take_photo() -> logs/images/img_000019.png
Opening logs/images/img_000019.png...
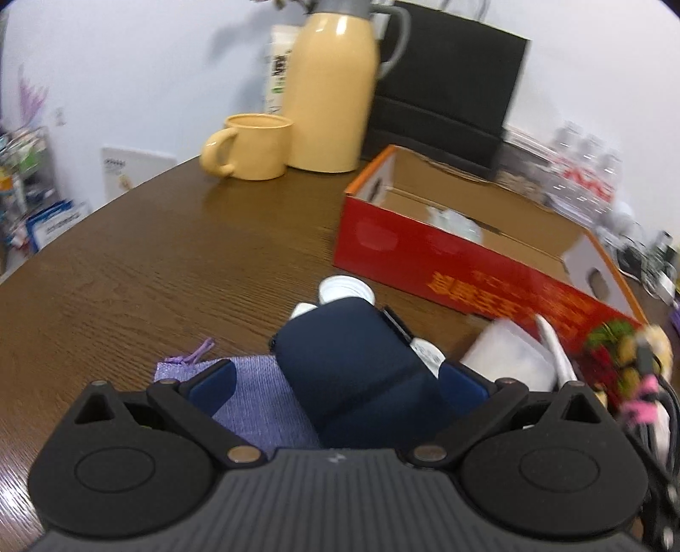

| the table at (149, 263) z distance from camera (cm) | 24.5 |
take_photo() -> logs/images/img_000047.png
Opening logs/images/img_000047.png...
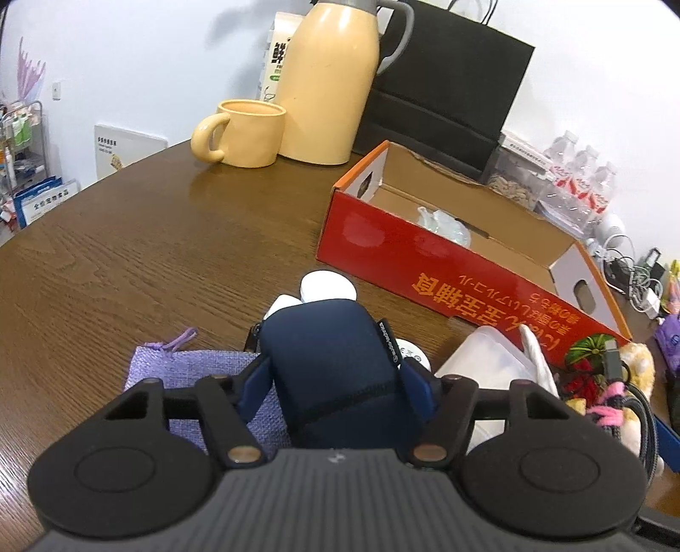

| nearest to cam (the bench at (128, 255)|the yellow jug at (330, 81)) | bench |
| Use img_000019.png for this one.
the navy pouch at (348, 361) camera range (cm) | 16.5 |
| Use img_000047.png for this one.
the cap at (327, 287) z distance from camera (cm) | 23.4 |
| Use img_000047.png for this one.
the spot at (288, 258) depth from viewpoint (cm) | 27.5 |
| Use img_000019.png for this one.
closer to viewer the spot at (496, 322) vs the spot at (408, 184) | spot at (496, 322) |
